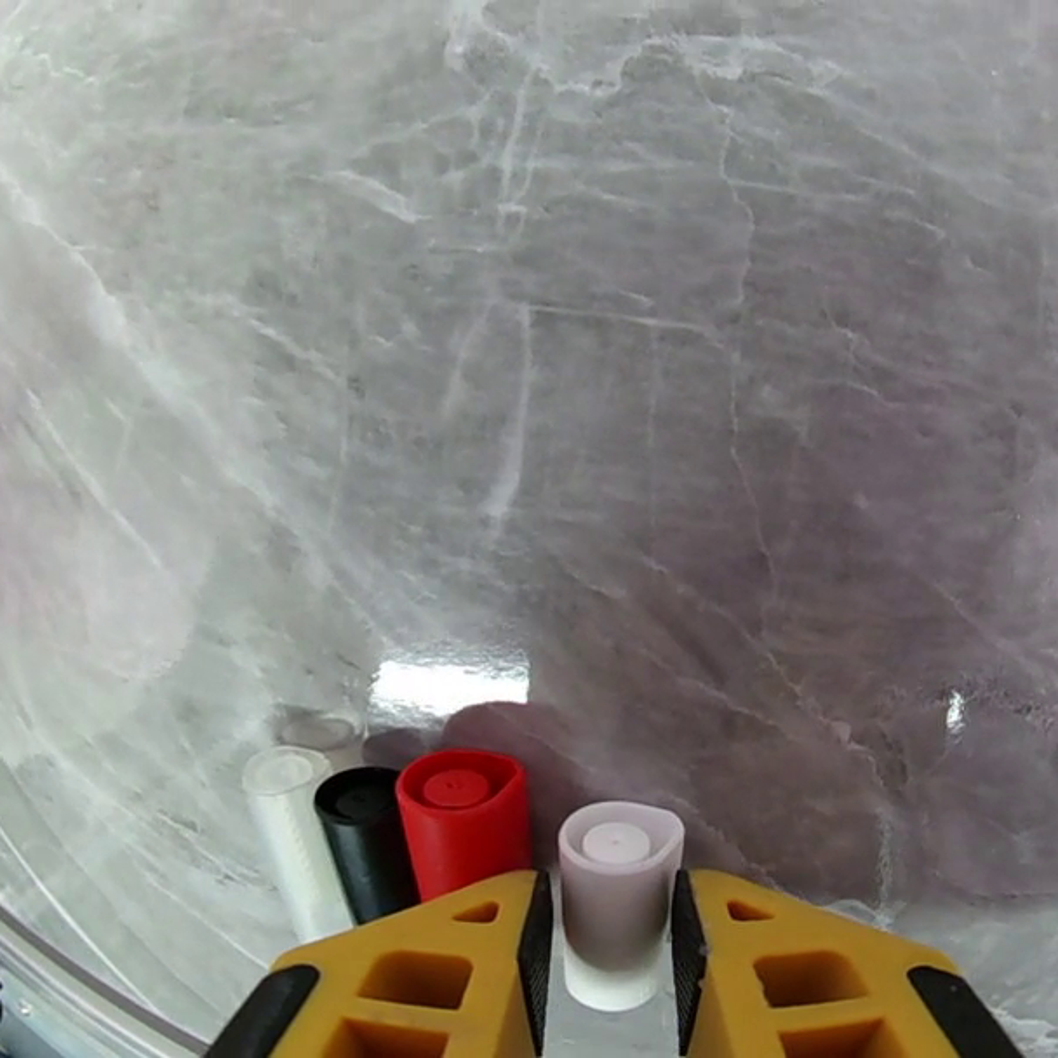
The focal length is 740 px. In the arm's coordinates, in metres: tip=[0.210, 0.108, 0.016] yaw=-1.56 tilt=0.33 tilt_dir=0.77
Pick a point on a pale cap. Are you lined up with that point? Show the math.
Pale cap: at (620, 870)
Going straight down, the gripper lands at: (624, 897)
Offset right in the image ≈ 0.000 m
Offset up in the image ≈ 0.007 m
Image right, in the arm's axes = (cos(yaw), sin(yaw)) = (cos(-1.56), sin(-1.56)) = (0.011, -1.000)
Image up, in the arm's axes = (-sin(yaw), cos(yaw)) = (1.000, 0.011)
Move = offset right × image right + offset up × image up = 0.000 × (0.011, -1.000) + 0.007 × (1.000, 0.011) = (0.007, 0.000) m
New position = tip + move = (0.210, 0.108) + (0.007, 0.000) = (0.217, 0.108) m
Distance to move = √(0.007² + 0.000²) = 0.007 m
Lined up (within 0.02 m)? 0.007 < 0.02, so yes
